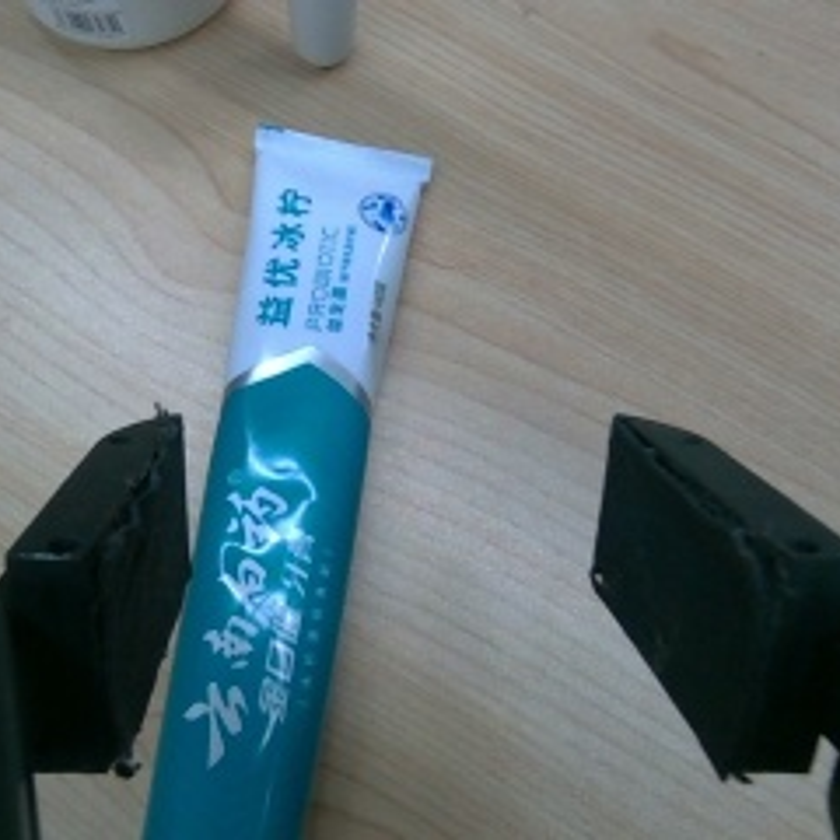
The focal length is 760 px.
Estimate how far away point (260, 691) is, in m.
0.147
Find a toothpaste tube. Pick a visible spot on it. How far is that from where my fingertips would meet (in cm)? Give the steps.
Where the fingertips would meet: at (391, 463), depth: about 11.2 cm
Toothpaste tube: at (334, 187), depth: about 18.8 cm
Forward = object depth - fingertip depth = 18.8 - 11.2 = 7.6 cm
Right of the fingertips: about -0.8 cm
Down from the fingertips: about -6.4 cm
Straight-line distance = sqrt(forward^2 + right^2 + down^2) = sqrt(7.6^2 + (-0.8)^2 + (-6.4)^2) = 10.0 cm
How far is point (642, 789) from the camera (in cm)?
16.3
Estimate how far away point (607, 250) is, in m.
0.195
